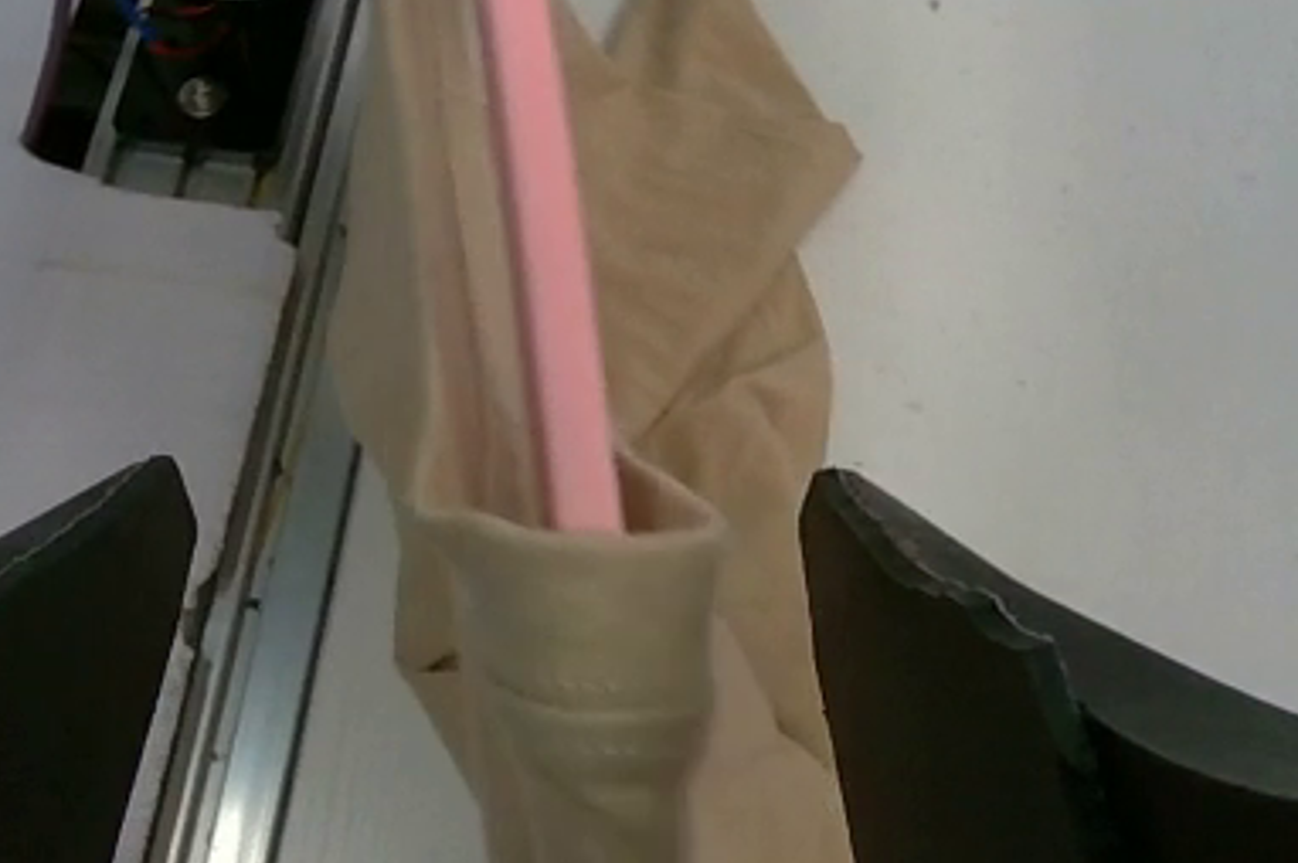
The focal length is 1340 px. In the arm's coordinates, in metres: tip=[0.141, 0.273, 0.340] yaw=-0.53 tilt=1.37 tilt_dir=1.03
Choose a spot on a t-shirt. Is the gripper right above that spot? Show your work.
T-shirt: pixel (589, 677)
Spot straight below the gripper: (495, 500)
Error right in the picture ~ 0.010 m
Error up in the picture ~ -0.023 m
Picture right, in the arm's axes = (cos(yaw), sin(yaw)) = (cos(-0.53), sin(-0.53)) = (0.863, -0.506)
Picture up, in the arm's axes = (-sin(yaw), cos(yaw)) = (0.506, 0.863)
Move = error right * picture right + error up * picture up = 0.010 * (0.863, -0.506) + (-0.023) * (0.506, 0.863) = (-0.003, -0.025) m
New position = tip + move = (0.141, 0.273) + (-0.003, -0.025) = (0.138, 0.248) m
Distance to move = sqrt((-0.003)**2 + (-0.025)**2) = 0.025 m
Lined up (within 0.02 m)? 0.025 >= 0.02, so no
